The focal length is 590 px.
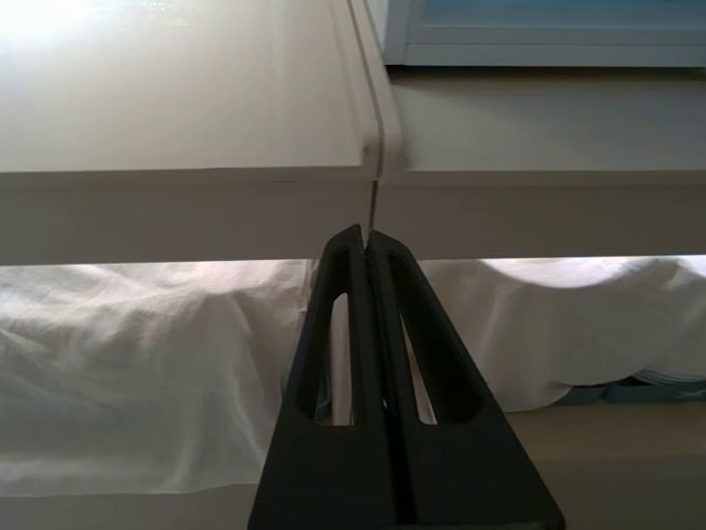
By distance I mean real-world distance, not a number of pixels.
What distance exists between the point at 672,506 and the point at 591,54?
2.548 ft

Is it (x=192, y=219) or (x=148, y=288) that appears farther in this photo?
(x=148, y=288)

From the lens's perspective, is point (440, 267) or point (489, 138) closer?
point (489, 138)

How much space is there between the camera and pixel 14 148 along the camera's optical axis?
0.444 m

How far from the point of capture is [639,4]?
1.947 feet

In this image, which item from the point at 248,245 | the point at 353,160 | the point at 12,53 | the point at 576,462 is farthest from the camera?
the point at 576,462

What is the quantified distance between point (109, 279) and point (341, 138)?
437 mm

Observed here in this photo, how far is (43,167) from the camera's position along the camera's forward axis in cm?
42.7

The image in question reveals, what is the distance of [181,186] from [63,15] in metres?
0.361

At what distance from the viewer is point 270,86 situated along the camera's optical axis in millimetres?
538

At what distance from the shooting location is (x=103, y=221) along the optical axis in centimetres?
45.9

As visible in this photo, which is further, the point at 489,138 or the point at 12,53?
the point at 12,53

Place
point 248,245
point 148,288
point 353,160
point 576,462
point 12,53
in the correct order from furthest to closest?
point 576,462, point 148,288, point 12,53, point 248,245, point 353,160

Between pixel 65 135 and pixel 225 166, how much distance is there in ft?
0.462

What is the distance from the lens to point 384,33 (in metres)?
0.536

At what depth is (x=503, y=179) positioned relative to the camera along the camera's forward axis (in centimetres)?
47.0

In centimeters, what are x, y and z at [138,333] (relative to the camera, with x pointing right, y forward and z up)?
(-27.2, 72.3, -8.6)

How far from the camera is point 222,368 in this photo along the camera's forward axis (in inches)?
29.04

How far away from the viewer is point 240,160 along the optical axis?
17.62 inches

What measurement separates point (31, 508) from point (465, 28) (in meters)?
0.825

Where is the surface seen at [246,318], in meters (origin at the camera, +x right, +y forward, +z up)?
(-0.135, 0.732, -0.068)

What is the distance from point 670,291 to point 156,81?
2.175 ft

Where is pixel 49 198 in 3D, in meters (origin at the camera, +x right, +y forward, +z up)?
(-0.235, 0.438, 0.052)
